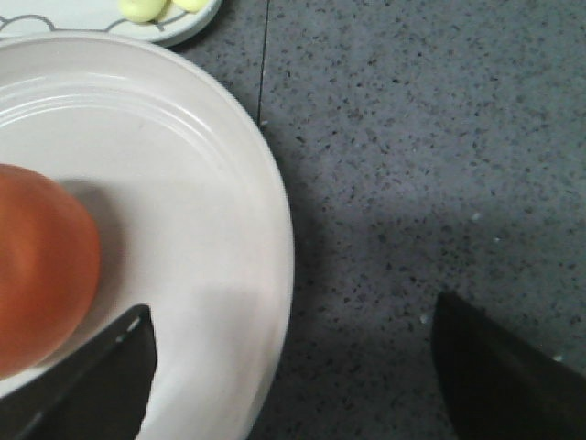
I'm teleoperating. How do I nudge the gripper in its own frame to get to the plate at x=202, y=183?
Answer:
left 1.4 inches, up 0.7 inches, forward 2.7 inches
